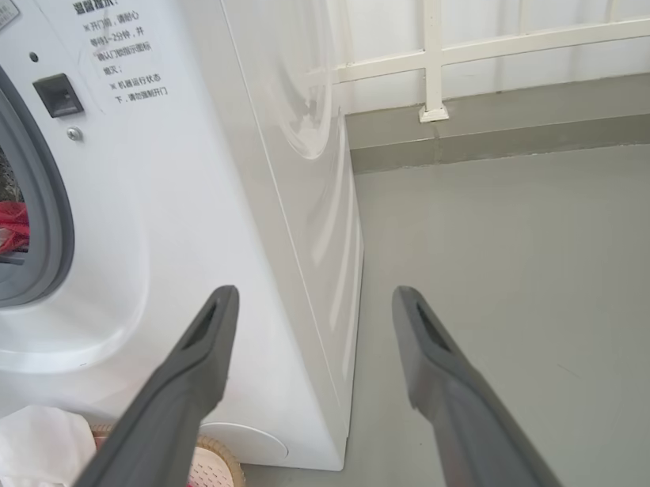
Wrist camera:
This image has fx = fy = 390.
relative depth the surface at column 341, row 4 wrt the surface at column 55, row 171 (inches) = 31
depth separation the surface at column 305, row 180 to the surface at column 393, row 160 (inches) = 28
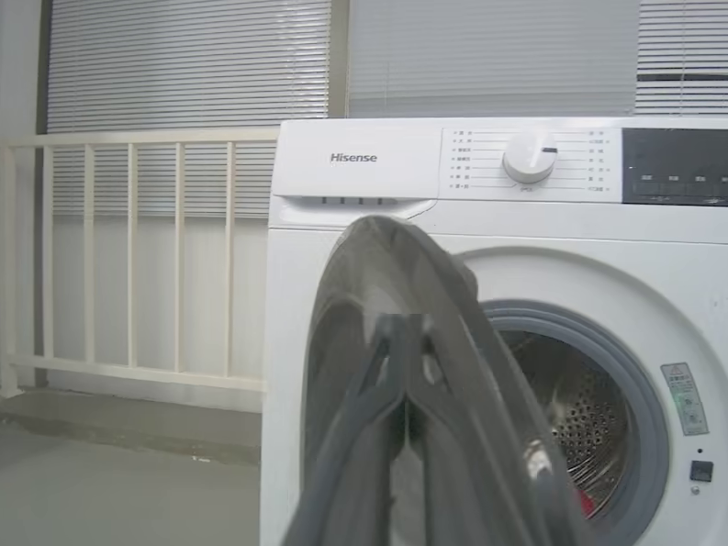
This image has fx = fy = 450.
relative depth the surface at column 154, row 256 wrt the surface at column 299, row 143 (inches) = 38
